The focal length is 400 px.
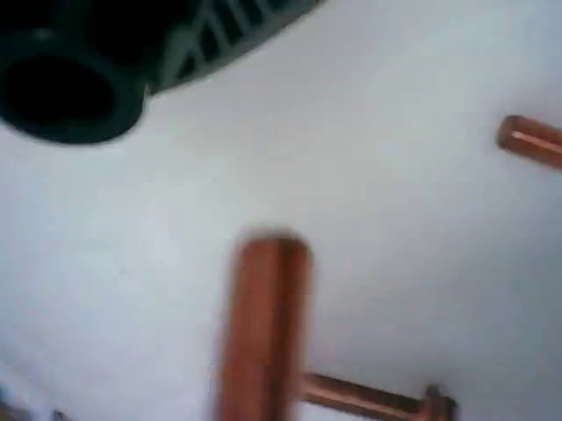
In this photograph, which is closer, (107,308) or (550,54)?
(550,54)

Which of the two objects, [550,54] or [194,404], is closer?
[550,54]

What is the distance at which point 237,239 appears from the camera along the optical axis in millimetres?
131

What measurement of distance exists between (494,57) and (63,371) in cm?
17.7

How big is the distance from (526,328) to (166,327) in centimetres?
12.3

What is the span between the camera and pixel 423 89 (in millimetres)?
111

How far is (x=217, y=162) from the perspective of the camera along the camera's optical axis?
122mm

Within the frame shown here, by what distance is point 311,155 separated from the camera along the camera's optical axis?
12.1 centimetres

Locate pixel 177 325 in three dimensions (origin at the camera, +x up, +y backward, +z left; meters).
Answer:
(-0.043, -0.142, 0.035)

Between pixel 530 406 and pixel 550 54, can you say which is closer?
pixel 550 54

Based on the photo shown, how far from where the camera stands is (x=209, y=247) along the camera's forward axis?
5.17 inches

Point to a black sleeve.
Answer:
(61, 96)

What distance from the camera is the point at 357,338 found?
140mm

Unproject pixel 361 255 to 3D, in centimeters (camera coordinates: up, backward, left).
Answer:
(-1.7, -13.1, -2.8)

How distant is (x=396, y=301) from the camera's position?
13.5 centimetres

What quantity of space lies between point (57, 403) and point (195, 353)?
64 millimetres

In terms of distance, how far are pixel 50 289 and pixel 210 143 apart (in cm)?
7.6

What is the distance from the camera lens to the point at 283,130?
118mm
